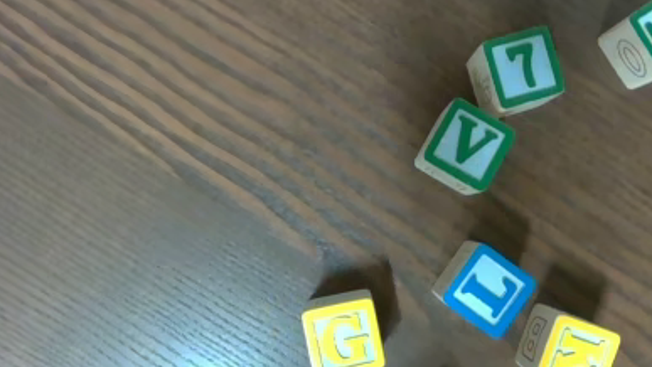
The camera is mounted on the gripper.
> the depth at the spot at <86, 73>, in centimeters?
About 26.5cm from the camera.
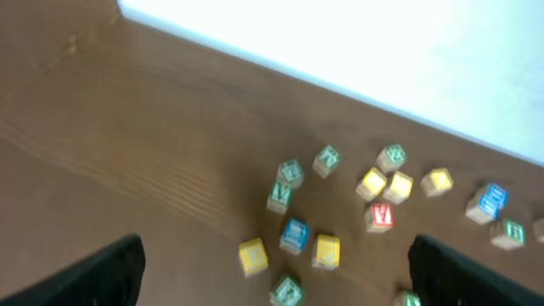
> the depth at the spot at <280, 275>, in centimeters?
About 37.0cm from the camera.
